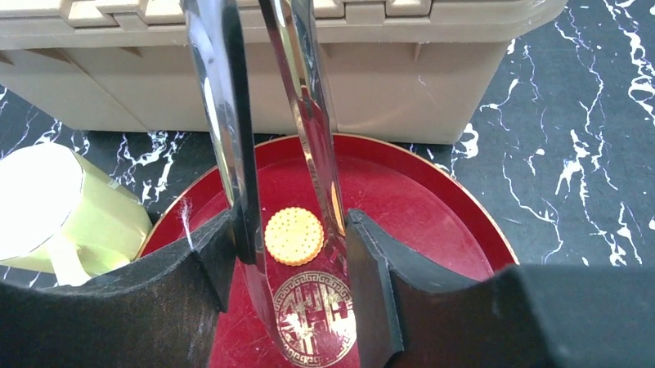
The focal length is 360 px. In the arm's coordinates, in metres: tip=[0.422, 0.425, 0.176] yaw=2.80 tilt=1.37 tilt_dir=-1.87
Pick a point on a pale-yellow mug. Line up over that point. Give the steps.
Pale-yellow mug: pixel (54, 220)
Spot straight below the gripper: (290, 217)
Error right in the picture ≈ -0.159 m
Error up in the picture ≈ 0.024 m
Picture right, in the arm's axes = (cos(yaw), sin(yaw)) = (cos(2.80), sin(2.80)) = (-0.942, 0.335)
Picture up, in the arm's axes = (-sin(yaw), cos(yaw)) = (-0.335, -0.942)
Move = error right · picture right + error up · picture up = -0.159 · (-0.942, 0.335) + 0.024 · (-0.335, -0.942) = (0.142, -0.076) m
Target = tip + move = (0.422, 0.425) + (0.142, -0.076) = (0.564, 0.349) m
Length of the move = √(0.142² + (-0.076)²) = 0.161 m
Lined up already (within 0.02 m)? 0.161 ≥ 0.02, so no
